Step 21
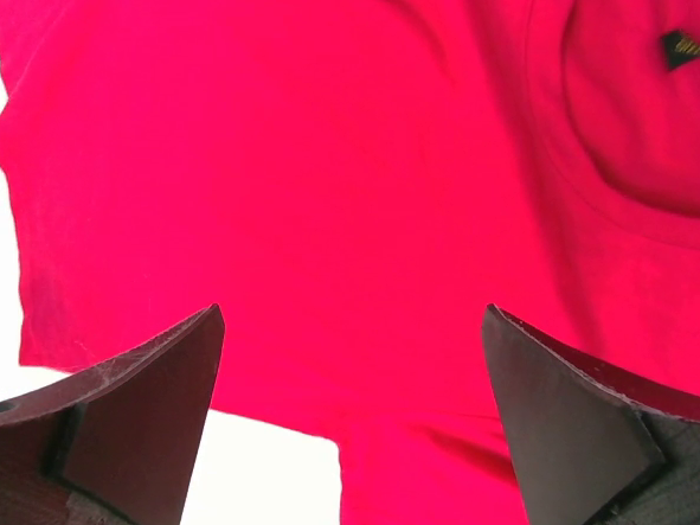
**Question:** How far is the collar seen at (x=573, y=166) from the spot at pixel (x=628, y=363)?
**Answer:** ~103 mm

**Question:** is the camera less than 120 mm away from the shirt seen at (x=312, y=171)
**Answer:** no

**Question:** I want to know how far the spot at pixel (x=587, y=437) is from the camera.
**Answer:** ~82 mm

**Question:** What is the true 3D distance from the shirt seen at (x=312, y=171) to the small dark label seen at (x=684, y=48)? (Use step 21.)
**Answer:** ~206 mm

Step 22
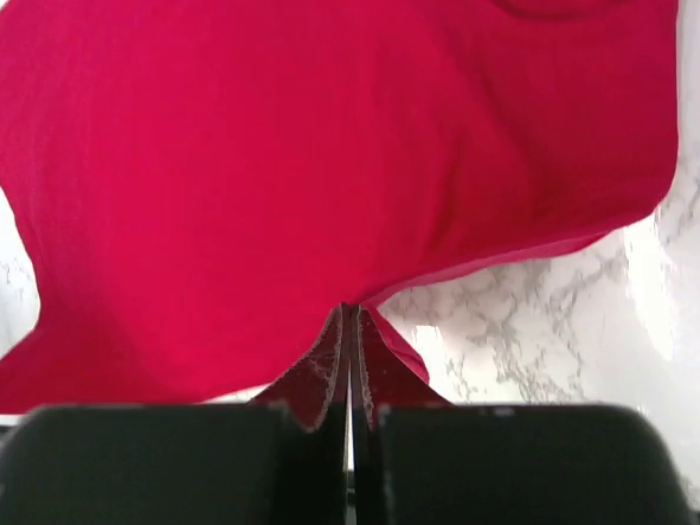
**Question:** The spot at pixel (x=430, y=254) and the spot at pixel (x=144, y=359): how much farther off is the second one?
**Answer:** ~156 mm

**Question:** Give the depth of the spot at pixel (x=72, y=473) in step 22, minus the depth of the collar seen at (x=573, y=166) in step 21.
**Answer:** -197 mm

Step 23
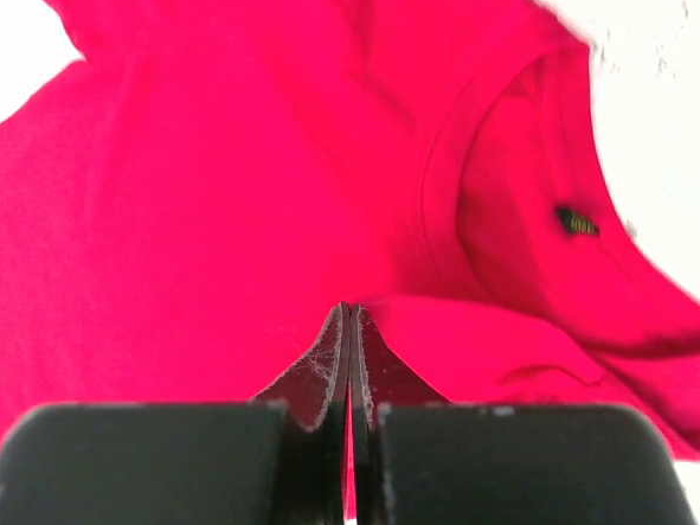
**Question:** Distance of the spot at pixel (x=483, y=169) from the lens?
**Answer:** ~230 mm

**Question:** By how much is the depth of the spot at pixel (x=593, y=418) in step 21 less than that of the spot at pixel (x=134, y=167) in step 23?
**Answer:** 223 mm

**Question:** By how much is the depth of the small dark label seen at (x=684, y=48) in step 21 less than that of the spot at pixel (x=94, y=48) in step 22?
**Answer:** 223 mm

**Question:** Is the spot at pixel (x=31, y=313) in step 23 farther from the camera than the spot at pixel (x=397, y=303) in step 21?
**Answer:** yes

